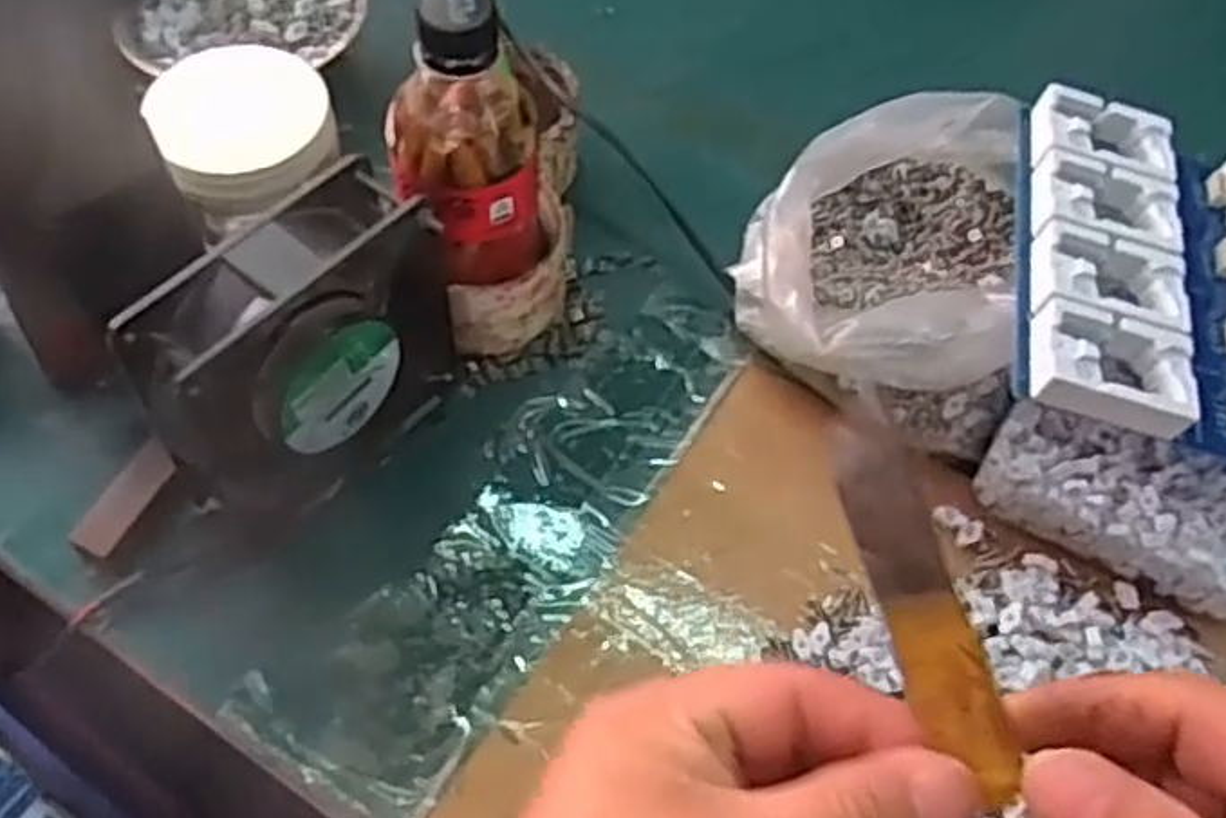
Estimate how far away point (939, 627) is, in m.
0.252
